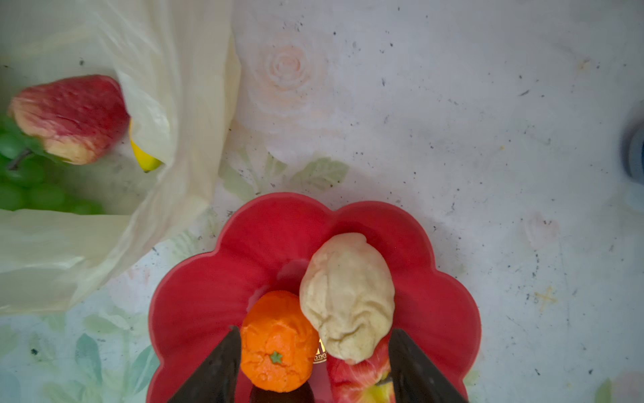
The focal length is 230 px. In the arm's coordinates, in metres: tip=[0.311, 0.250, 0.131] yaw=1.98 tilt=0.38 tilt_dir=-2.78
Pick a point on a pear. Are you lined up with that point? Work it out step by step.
Pear: at (348, 296)
Where the gripper would land: (311, 281)
Error right in the image ≈ 0.023 m
Error up in the image ≈ -0.003 m
Image right, in the arm's axes = (cos(yaw), sin(yaw)) = (cos(1.98), sin(1.98)) = (-0.398, 0.917)
Image up, in the arm's axes = (-sin(yaw), cos(yaw)) = (-0.917, -0.398)
Move = error right × image right + error up × image up = 0.023 × (-0.398, 0.917) + (-0.003) × (-0.917, -0.398) = (-0.006, 0.022) m
Goal = tip + move = (0.311, 0.250) + (-0.006, 0.022) = (0.305, 0.272) m
Distance to move = √((-0.006)² + 0.022²) = 0.023 m
Lined up (within 0.02 m)? 0.023 ≥ 0.02, so no
